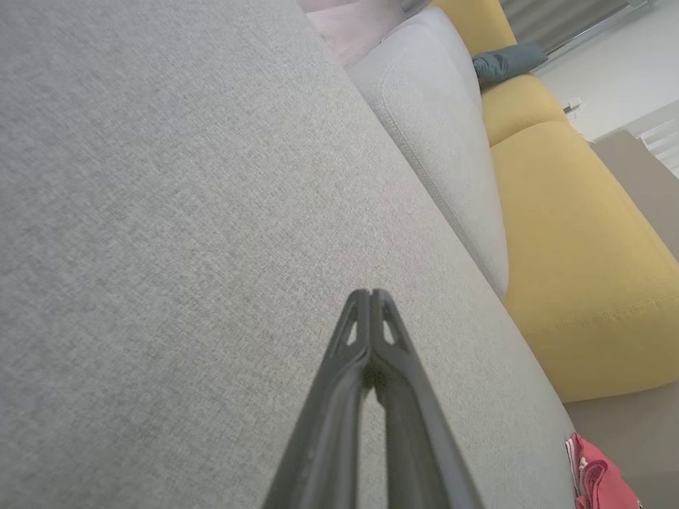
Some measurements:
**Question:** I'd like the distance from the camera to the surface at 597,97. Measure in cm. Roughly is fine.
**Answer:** About 192 cm.

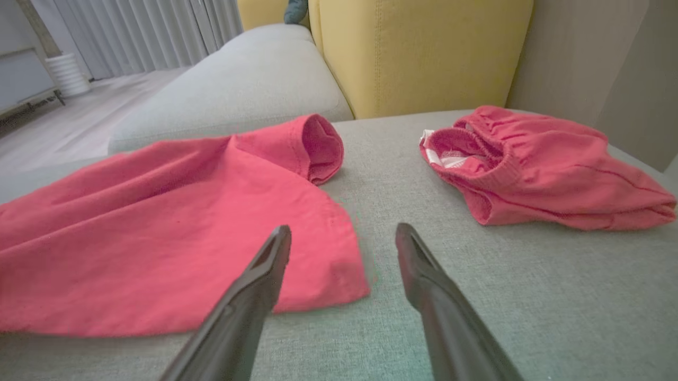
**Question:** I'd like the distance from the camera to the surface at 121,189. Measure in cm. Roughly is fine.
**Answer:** About 20 cm.

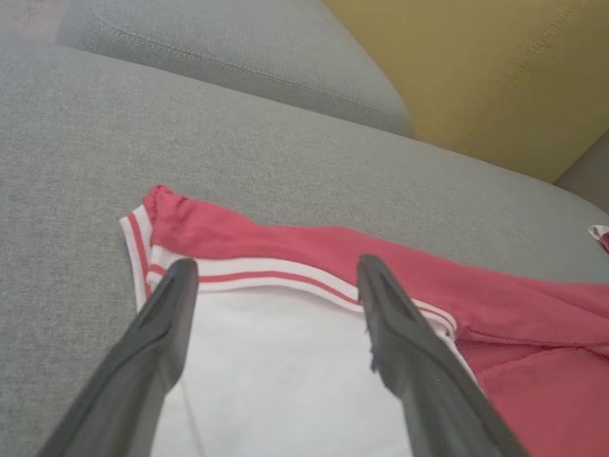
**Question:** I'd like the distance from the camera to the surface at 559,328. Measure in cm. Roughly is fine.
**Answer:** About 28 cm.

